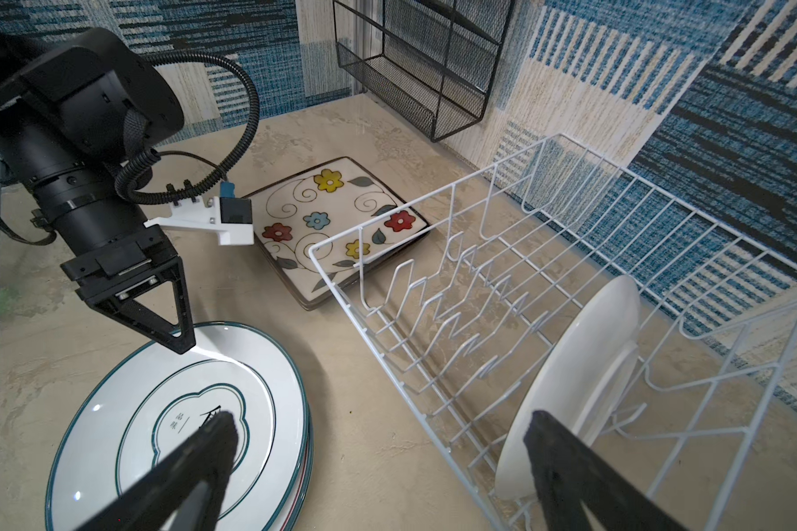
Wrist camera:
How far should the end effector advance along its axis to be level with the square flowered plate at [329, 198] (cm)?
40.8
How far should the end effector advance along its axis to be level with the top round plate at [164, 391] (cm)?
15.1
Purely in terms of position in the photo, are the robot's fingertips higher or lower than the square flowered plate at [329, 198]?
lower
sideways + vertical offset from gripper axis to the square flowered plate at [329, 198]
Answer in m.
left 0.088 / down 0.039
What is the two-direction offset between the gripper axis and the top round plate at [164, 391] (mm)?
left 222 / down 155
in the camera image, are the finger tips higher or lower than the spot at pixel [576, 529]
higher
